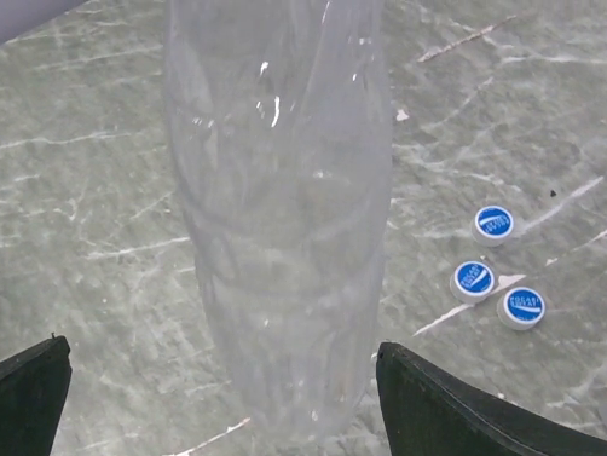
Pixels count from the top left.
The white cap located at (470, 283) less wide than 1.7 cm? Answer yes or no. No
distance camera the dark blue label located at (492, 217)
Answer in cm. About 41.8 cm
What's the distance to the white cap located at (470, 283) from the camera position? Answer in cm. About 40.3 cm
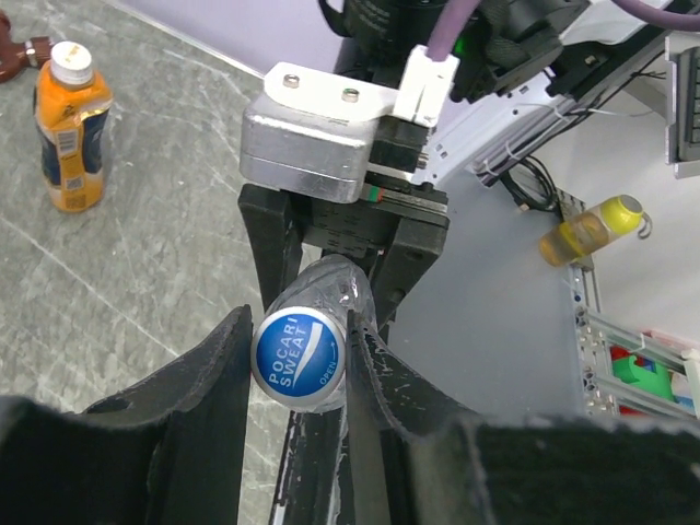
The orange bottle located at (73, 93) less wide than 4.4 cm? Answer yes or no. No
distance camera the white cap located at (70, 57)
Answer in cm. About 38.2 cm
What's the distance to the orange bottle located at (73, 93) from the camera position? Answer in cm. About 40.0 cm
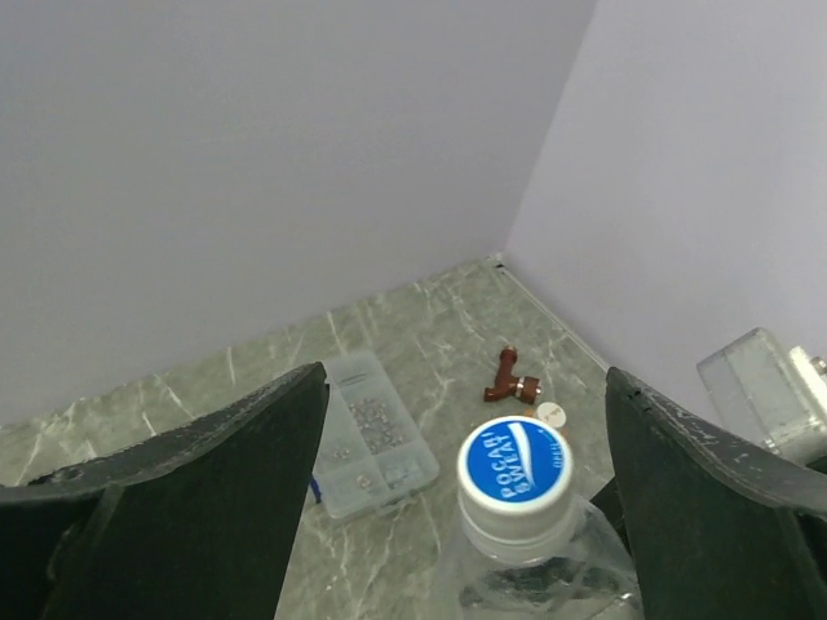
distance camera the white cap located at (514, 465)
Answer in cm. About 13.9 cm
